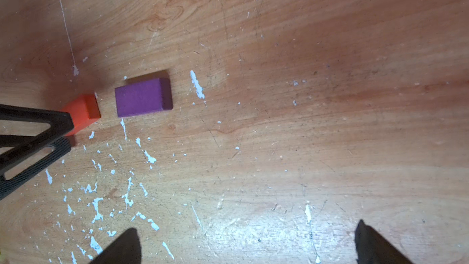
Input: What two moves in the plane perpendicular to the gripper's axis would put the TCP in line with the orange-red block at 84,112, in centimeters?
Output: left 18.2 cm; down 2.4 cm
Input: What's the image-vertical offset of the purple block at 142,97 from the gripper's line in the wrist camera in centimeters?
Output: up 0.1 cm
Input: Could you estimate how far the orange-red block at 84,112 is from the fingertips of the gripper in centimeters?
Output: ~24.1 cm
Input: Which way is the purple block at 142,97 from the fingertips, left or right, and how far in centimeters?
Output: left 10.4 cm
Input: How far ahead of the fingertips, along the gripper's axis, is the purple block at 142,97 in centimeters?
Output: ~13.7 cm
